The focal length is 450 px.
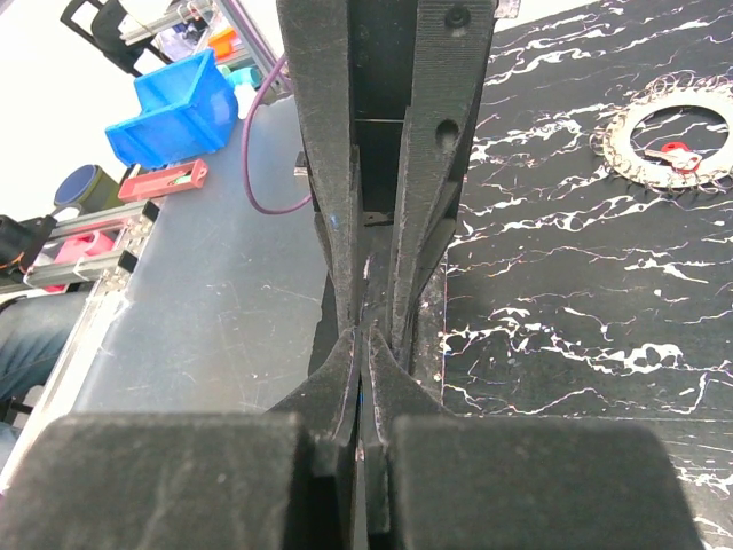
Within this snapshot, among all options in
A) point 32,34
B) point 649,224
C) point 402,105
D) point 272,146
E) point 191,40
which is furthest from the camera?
point 32,34

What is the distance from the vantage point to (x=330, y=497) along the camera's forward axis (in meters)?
0.052

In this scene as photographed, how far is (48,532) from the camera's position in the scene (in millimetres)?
28

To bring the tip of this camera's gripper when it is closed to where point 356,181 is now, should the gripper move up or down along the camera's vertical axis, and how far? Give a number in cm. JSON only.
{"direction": "up", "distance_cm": 5.4}

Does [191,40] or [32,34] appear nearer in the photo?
[191,40]

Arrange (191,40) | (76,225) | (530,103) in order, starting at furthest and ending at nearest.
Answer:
1. (191,40)
2. (76,225)
3. (530,103)

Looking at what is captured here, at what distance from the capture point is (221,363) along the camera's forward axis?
1.850 ft

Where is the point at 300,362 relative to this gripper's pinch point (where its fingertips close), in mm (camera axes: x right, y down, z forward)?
(-75, 76, 368)

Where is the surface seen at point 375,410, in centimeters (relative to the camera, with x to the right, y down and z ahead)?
(0.1, 2.4, 8.2)

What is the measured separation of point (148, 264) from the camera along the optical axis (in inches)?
29.26

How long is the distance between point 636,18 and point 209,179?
0.693 meters

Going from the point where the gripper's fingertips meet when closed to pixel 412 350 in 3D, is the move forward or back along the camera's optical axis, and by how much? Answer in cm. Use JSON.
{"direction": "forward", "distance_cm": 32.3}

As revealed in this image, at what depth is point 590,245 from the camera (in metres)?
0.449

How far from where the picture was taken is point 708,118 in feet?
1.537

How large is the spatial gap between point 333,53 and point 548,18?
664 mm

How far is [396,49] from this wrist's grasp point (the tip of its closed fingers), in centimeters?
9.8

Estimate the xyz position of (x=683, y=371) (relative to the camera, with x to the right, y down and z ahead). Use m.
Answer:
(0.257, 0.075, 0.361)

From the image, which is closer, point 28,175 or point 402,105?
point 402,105

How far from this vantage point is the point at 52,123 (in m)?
2.305

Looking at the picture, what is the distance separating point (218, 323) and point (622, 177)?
1.698ft

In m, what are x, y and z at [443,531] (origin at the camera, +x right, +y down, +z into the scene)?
(0.005, 0.016, 0.028)

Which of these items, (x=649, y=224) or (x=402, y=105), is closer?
(x=402, y=105)

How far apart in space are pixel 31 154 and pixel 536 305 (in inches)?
105.45

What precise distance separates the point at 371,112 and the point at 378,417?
12.8 cm

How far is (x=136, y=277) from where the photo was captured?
2.420ft

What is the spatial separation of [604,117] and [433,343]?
0.337 meters

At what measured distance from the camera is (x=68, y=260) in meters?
0.826
